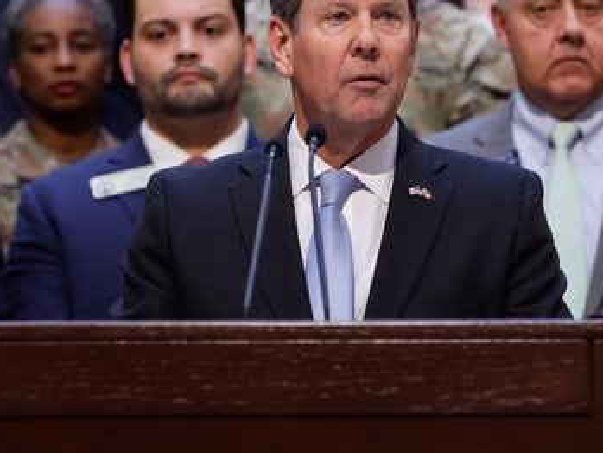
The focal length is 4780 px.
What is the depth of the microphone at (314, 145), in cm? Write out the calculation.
Opposite edges: (316, 125), (321, 317)
Physical size across the view ≈ 30.0 cm
Apparent size = sqrt((321 - 316)^2 + (317 - 125)^2) = 192 px
Depth = focal length * physical size / apparent size = 4780 * 30.0 / 192 = 746.9 cm
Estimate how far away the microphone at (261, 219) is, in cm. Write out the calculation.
Opposite edges: (274, 141), (247, 318)
Physical size across the view ≈ 26.5 cm
Apparent size = sqrt((274 - 247)^2 + (318 - 141)^2) = 179 px
Depth = focal length * physical size / apparent size = 4780 * 26.5 / 179 = 707.7 cm
